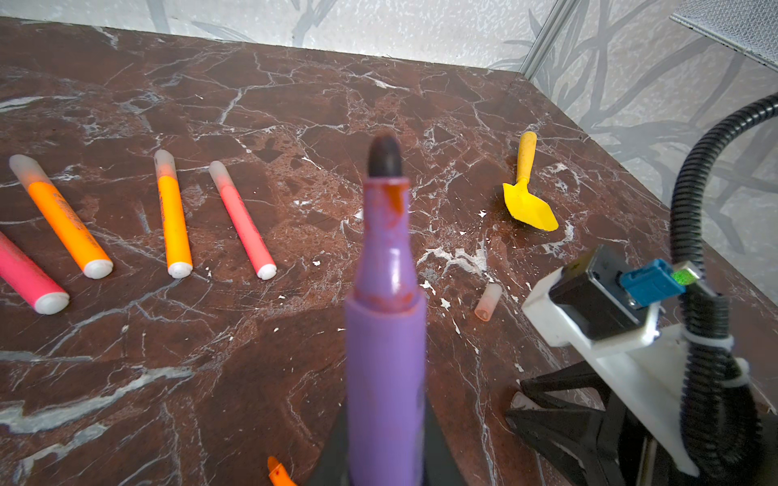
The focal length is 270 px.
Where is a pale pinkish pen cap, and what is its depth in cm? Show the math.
Location: (490, 297)
Opposite edges: (480, 319), (496, 283)
Apparent size = sqrt((496 - 480)**2 + (319 - 283)**2) = 39 px
True size ~ 3.7 cm
Distance from the camera = focal length * true size / apparent size = 270 * 3.7 / 39 = 25.6 cm
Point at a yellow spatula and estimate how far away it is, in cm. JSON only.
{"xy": [528, 208], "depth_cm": 36.9}
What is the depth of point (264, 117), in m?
0.352
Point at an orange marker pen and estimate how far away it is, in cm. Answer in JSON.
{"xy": [174, 225], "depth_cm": 22.6}
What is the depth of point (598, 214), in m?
0.420
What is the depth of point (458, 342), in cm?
24.4
